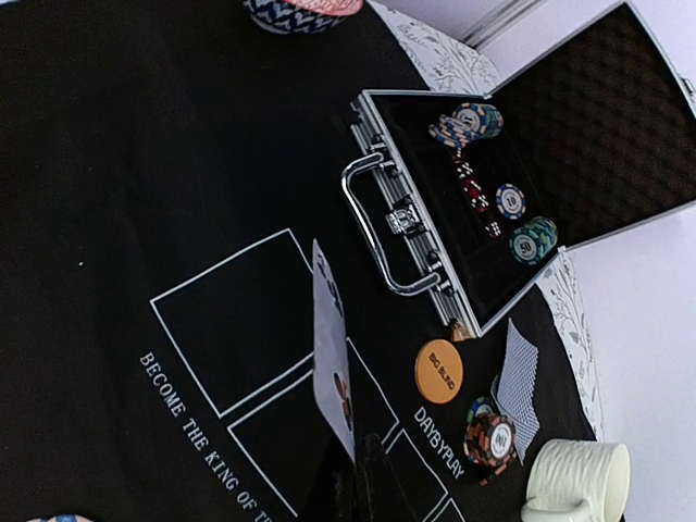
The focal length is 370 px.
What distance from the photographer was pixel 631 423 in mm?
385

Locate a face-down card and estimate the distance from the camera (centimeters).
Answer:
[520,381], 31.1 centimeters

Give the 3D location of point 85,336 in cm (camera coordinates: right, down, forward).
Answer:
(-12.8, 3.8, 14.5)

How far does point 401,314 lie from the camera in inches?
10.19

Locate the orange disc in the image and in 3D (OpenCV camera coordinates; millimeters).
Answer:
[438, 370], at (66, 82, 260)

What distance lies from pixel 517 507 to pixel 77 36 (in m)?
0.529

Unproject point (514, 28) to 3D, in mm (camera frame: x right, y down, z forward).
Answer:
(271, -377, 486)

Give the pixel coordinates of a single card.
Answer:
[330,337]

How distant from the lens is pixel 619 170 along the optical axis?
300 mm

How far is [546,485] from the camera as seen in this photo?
26.9 centimetres

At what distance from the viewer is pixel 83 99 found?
6.67 inches

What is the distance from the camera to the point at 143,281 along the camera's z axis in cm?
17.0

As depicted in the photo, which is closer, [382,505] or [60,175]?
[382,505]

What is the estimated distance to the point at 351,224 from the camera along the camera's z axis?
25.6 cm

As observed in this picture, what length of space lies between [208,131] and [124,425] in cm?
17.7

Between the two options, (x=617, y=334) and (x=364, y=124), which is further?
(x=617, y=334)

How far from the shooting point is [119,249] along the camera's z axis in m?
0.166

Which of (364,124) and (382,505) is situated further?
(364,124)

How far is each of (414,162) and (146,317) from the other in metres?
0.201

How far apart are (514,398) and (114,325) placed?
0.317 m
